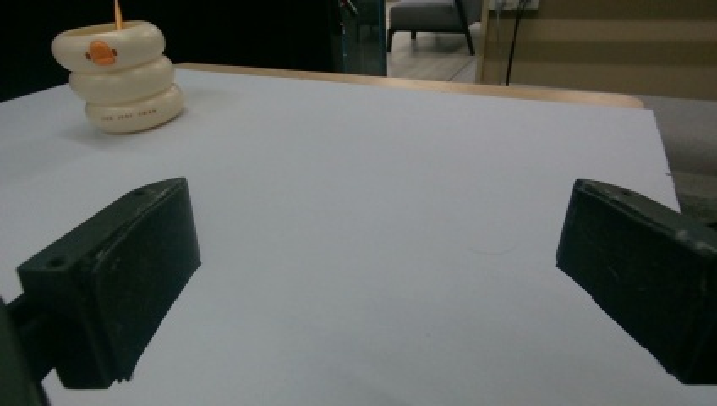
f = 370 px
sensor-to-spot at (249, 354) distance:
16.3 cm
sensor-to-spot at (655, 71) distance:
117.0 cm
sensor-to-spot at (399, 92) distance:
43.4 cm
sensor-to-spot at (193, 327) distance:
17.8 cm
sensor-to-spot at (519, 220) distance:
21.6 cm
